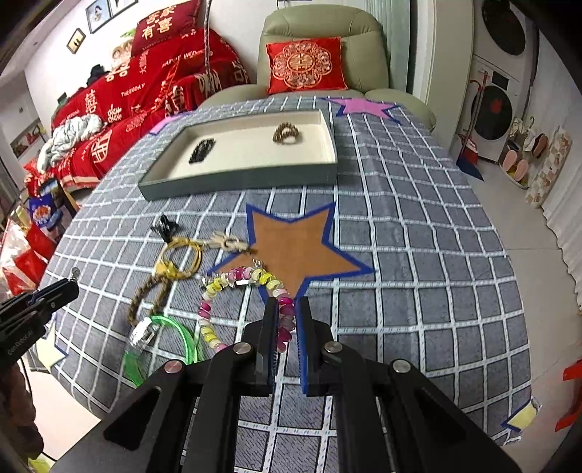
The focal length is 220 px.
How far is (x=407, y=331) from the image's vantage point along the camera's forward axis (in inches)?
6.29

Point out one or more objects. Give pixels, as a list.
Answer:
- bead bracelet (218,287)

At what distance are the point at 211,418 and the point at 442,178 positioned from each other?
38.6 centimetres

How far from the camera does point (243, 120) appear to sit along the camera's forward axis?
38.8cm

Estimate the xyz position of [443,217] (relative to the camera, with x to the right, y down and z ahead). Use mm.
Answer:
(199, -39, 229)

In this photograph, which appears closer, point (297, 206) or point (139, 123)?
point (297, 206)

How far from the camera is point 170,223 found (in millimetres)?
250

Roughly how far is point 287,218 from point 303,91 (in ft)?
3.139

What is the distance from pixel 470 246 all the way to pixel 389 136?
0.877ft

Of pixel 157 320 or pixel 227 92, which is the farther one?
pixel 227 92

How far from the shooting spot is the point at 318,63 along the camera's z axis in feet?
2.686

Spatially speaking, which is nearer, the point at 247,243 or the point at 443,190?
the point at 247,243

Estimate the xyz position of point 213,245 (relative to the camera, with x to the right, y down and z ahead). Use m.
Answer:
(-0.077, -0.003, 0.233)

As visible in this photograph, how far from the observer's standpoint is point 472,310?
0.515 feet

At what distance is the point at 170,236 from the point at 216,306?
11.3 cm

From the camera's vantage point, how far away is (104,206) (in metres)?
0.317

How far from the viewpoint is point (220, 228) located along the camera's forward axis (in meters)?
0.247

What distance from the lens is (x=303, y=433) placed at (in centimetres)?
12.4
